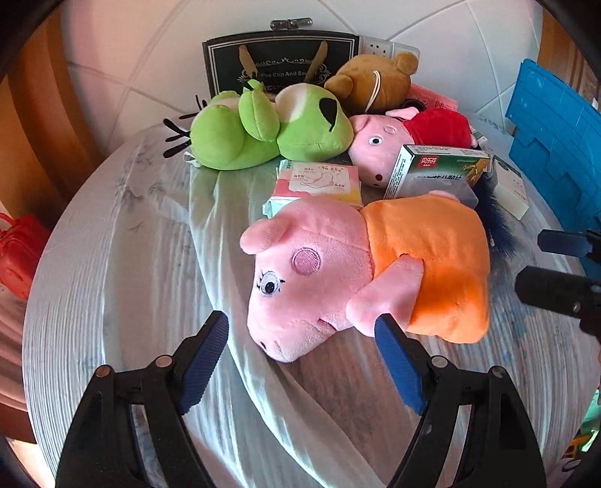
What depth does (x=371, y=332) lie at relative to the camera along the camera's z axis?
0.122 metres

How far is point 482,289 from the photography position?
0.112 m

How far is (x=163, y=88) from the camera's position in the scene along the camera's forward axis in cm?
34.9

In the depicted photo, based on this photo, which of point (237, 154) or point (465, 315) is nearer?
point (465, 315)

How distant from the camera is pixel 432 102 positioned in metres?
0.332

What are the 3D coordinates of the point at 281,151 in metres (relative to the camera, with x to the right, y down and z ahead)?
(-0.020, -0.117, 0.244)

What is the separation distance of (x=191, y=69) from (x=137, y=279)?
45.2 cm

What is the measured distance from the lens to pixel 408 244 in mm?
122

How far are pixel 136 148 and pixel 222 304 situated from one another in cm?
41.2

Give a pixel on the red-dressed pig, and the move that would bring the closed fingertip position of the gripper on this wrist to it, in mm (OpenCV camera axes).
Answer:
[413,138], offset (133, -169, 92)

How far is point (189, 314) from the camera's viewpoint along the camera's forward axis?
6.79 inches

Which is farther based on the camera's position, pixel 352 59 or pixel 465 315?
pixel 352 59

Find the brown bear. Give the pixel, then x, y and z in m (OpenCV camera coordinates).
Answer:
[375,79], at (0.096, -0.220, 0.218)

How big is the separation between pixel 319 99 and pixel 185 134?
153 mm

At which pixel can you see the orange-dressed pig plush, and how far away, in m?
(360, 270), 0.129 m

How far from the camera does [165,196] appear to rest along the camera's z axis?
9.92 inches

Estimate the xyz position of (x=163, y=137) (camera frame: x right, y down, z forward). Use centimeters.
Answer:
(-26.8, -23.0, 35.8)

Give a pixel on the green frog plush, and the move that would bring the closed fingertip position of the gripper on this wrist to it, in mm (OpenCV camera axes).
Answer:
(263, 130), offset (-35, -156, 72)

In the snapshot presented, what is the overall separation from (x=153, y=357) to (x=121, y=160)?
39.1 cm

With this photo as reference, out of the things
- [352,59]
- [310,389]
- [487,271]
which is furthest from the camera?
[352,59]

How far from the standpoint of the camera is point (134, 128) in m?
0.397
